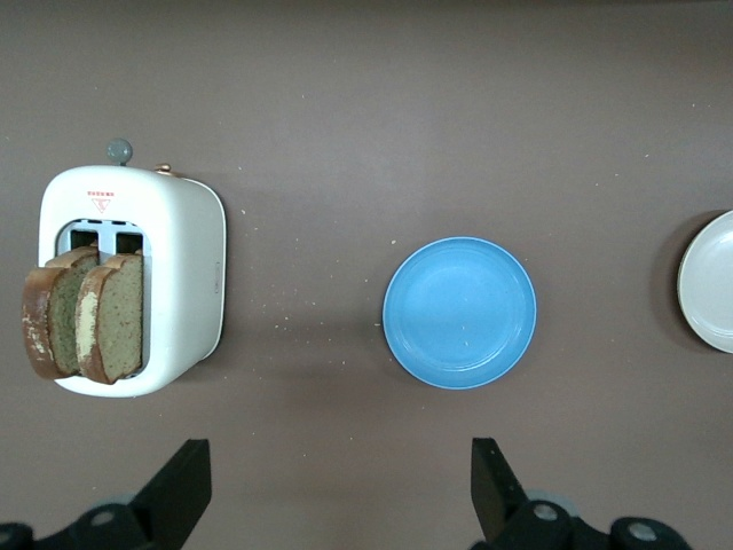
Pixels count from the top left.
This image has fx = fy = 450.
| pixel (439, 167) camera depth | 22.4 inches |
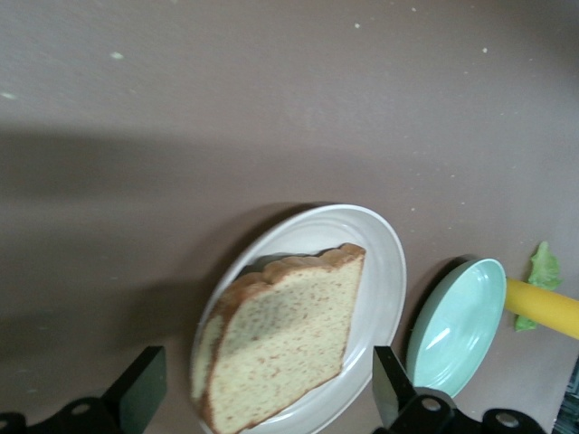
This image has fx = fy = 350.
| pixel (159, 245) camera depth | 7.8 inches |
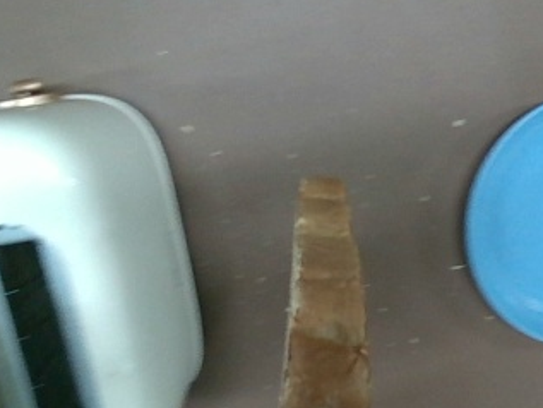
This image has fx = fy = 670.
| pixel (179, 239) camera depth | 19.1 inches |
